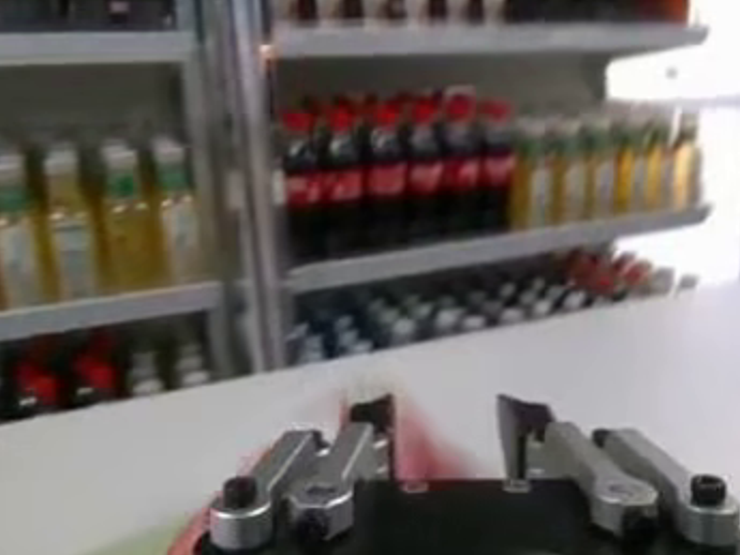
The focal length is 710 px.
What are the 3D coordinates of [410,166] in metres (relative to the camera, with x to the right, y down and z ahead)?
(0.068, -0.185, 1.163)

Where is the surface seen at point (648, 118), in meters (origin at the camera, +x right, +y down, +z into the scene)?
(0.541, -0.308, 1.332)

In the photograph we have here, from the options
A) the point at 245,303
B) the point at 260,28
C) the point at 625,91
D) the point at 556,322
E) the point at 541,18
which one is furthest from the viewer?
the point at 625,91

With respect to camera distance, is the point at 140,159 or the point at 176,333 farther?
the point at 176,333

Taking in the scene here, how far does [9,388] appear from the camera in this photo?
1.09 m

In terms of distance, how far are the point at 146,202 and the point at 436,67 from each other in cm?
72.7

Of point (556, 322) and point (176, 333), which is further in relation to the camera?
point (176, 333)

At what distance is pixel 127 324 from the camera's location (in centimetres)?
123.0

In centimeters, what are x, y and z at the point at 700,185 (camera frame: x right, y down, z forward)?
(66.9, -18.7, 138.9)

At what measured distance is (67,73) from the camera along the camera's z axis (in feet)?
4.10

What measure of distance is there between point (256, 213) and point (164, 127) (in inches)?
20.33

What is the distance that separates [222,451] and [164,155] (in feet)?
2.20

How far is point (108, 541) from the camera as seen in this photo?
37.4cm

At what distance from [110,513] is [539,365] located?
12.61 inches

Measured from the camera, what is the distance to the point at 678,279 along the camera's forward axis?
4.644 ft

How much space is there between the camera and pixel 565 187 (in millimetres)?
1269

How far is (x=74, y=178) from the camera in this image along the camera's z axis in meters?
0.99

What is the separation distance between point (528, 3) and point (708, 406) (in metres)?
0.93

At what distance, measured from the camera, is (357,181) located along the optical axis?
112.7 centimetres

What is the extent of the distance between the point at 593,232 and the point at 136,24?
2.758 feet

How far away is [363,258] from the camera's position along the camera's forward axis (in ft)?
3.73

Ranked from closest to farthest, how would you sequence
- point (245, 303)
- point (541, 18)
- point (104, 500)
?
point (104, 500) → point (245, 303) → point (541, 18)

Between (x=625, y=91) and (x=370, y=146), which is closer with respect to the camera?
(x=370, y=146)
